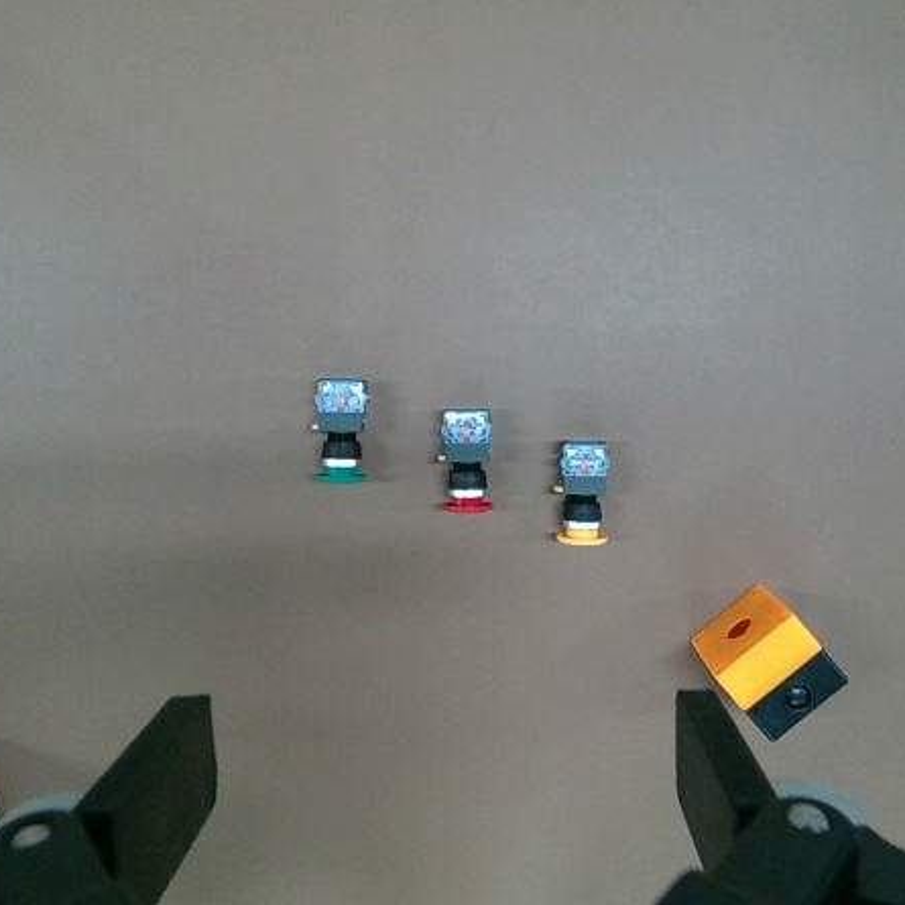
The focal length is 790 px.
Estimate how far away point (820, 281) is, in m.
0.595
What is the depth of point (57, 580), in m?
0.622
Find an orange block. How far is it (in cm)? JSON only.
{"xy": [757, 641], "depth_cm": 54.9}
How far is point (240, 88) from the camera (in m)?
0.580
